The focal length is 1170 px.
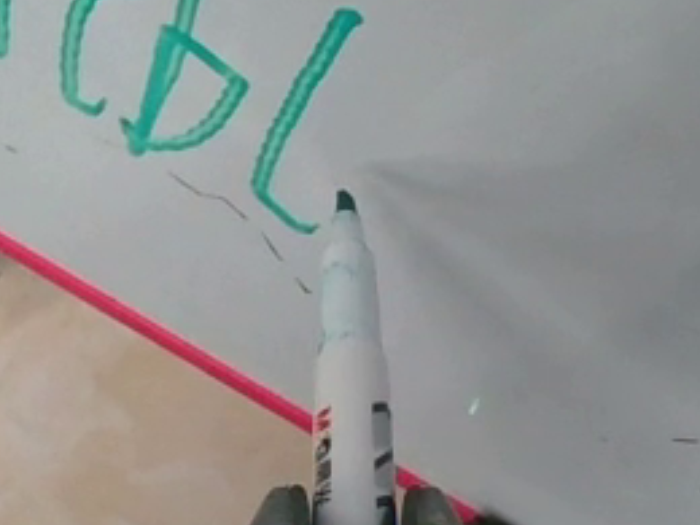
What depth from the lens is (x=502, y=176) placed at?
7.07 inches

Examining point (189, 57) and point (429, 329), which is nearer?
point (189, 57)

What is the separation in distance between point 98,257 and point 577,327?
106mm

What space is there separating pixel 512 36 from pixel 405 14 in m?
0.02

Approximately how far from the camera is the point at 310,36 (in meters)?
0.18

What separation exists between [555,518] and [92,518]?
0.409 feet

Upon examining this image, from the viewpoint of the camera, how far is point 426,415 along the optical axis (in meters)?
0.23

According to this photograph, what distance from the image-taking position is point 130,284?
25.1 cm

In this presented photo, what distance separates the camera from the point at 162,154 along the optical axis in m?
0.21

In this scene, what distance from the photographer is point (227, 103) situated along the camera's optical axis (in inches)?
7.73

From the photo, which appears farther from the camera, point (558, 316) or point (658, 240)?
point (558, 316)

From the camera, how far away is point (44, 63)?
0.695 ft

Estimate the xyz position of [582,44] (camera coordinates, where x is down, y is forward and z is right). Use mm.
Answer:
(-29, 155, 31)

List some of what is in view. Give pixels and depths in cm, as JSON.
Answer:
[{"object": "marker", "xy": [345, 345], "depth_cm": 15.5}]

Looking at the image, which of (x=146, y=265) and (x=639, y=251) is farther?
(x=146, y=265)

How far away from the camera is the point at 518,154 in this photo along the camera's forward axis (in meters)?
0.17

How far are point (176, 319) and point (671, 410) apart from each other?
0.11 meters

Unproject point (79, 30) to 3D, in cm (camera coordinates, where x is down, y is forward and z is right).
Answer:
(-3.9, 20.1, -4.5)
